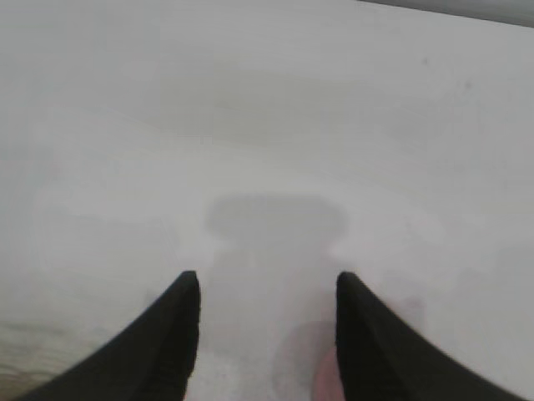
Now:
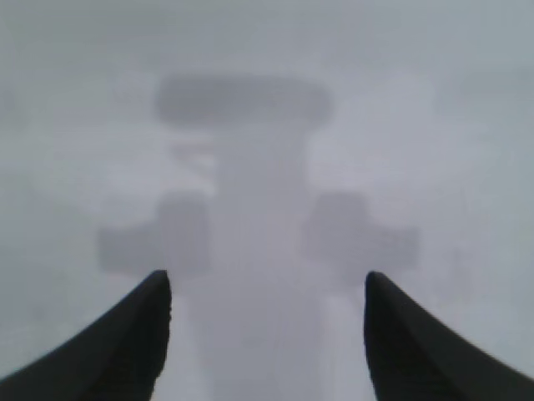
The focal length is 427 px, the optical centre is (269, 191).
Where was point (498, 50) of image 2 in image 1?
out of view
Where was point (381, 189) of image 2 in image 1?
out of view
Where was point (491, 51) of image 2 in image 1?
out of view
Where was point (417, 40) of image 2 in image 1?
out of view
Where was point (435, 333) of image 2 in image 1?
on the gripper
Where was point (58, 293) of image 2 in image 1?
out of view
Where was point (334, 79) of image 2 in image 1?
out of view
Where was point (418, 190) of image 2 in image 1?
out of view
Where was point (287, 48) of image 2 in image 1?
out of view
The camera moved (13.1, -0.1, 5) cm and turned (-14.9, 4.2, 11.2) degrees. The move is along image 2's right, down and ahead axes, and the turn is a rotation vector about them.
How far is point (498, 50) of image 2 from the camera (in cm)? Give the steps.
Same point in image 1: out of view, so can't triangulate
Estimated depth ≈ 20.7 cm
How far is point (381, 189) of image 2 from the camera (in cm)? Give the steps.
Same point in image 1: out of view, so can't triangulate
Estimated depth ≈ 20.9 cm
